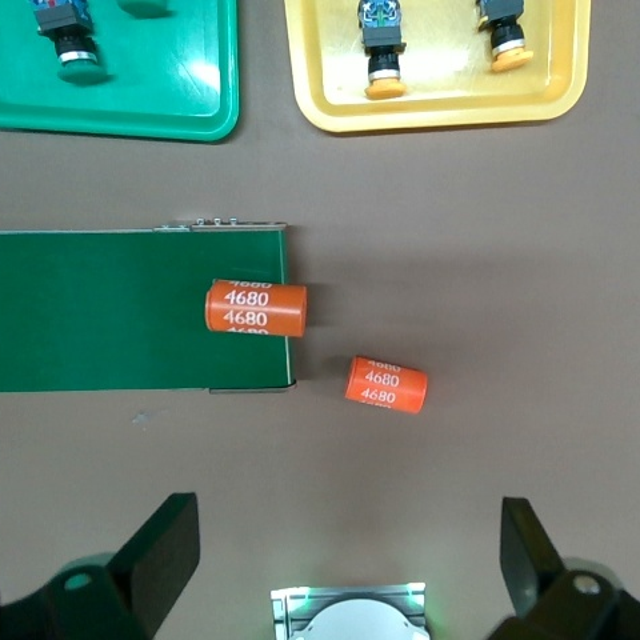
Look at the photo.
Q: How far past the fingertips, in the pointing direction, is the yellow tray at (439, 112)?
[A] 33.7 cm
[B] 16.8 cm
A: A
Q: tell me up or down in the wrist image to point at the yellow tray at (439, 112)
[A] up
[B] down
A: A
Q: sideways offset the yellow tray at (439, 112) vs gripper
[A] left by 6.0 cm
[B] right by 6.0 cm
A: B
